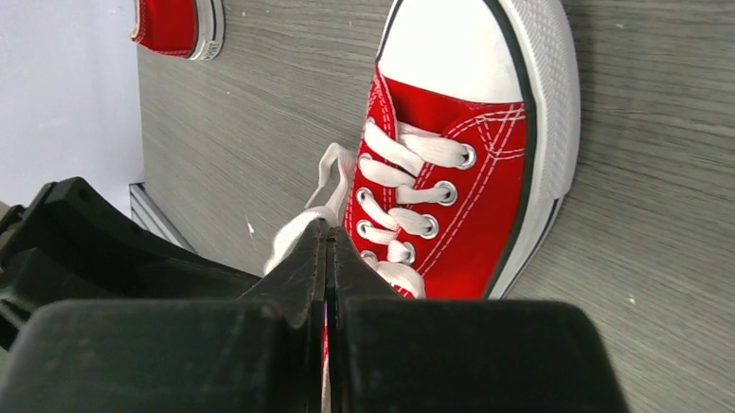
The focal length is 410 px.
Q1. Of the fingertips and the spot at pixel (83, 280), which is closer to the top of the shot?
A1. The fingertips

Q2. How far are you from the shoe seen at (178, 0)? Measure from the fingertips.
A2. Around 0.27 metres

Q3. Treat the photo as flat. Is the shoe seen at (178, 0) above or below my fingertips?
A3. Above

